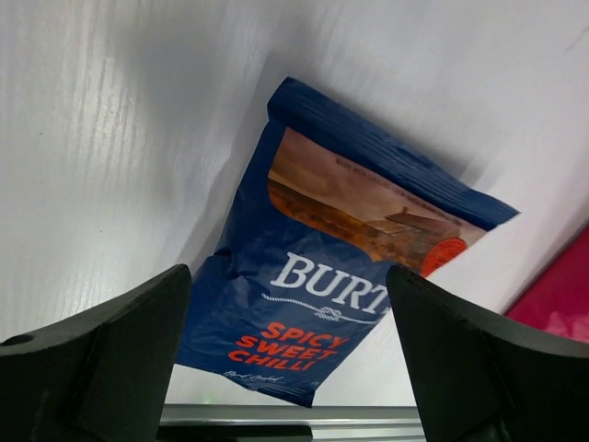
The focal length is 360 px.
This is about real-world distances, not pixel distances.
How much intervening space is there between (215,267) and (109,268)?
0.06 metres

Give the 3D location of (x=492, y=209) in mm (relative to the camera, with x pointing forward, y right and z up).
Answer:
(176, 97, 7)

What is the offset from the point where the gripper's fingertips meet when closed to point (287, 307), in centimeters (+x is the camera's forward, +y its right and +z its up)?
(2.2, -0.2, -2.0)

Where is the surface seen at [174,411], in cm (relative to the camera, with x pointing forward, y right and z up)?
(27.7, -9.4, -14.5)

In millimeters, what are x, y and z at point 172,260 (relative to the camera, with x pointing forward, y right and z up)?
(188, -65, -19)

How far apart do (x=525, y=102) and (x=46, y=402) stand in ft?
0.69

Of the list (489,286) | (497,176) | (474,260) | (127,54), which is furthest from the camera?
(489,286)

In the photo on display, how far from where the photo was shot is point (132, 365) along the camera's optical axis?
3.55 inches

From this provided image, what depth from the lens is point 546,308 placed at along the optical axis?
25.7 centimetres

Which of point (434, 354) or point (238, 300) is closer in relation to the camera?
point (434, 354)

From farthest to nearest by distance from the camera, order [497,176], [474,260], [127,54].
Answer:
[474,260]
[497,176]
[127,54]

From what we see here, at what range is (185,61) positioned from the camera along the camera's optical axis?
13.2cm

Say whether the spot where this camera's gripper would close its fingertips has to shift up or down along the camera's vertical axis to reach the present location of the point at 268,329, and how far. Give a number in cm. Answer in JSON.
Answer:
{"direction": "down", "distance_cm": 3.3}

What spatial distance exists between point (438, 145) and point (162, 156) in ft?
0.43

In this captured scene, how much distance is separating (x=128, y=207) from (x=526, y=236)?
24.2cm

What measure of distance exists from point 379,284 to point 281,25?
0.392ft

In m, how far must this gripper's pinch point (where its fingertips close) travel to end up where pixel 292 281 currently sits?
0.01

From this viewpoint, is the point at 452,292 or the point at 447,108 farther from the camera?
the point at 452,292

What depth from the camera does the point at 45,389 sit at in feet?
0.19

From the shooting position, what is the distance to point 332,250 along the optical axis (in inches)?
6.16

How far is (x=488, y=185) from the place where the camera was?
201 millimetres

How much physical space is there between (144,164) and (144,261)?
57mm

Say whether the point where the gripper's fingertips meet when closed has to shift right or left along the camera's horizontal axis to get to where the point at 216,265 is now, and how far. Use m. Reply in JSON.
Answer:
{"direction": "left", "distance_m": 0.034}

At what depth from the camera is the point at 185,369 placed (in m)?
0.25

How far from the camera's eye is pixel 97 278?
18.6 cm

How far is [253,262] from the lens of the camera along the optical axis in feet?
0.51

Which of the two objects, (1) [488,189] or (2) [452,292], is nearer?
(1) [488,189]
